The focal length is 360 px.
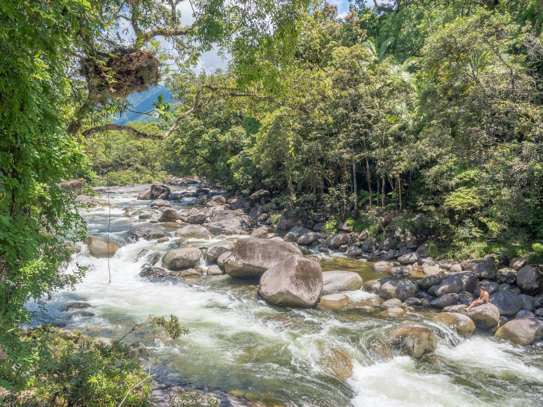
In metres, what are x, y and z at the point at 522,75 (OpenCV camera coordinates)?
(8.65, -4.40, 12.30)

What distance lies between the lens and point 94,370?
17.3ft

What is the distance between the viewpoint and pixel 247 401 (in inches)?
267

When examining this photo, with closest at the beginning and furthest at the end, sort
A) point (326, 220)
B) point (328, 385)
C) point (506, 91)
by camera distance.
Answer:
point (328, 385) → point (506, 91) → point (326, 220)

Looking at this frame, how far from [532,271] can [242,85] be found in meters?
12.1

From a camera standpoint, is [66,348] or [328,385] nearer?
[66,348]

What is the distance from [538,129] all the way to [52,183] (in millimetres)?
13654

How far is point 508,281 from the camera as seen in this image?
13140 mm

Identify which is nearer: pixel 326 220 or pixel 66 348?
pixel 66 348

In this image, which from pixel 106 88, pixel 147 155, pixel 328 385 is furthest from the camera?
pixel 147 155

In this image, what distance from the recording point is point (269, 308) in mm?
11935

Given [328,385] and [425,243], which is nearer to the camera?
[328,385]

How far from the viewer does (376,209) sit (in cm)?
2176

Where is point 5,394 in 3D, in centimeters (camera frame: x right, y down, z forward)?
(-370, 266, 499)

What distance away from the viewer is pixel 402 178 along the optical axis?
72.2 ft

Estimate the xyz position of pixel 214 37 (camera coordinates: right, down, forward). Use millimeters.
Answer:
(-1074, -3117, 6826)

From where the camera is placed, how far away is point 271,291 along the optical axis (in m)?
12.1

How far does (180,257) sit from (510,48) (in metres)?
18.2

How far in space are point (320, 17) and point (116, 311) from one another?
2342 cm

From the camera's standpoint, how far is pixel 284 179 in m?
27.9

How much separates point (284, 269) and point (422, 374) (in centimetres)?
555

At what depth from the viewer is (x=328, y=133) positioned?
71.1 feet

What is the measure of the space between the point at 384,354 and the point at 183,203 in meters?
29.1
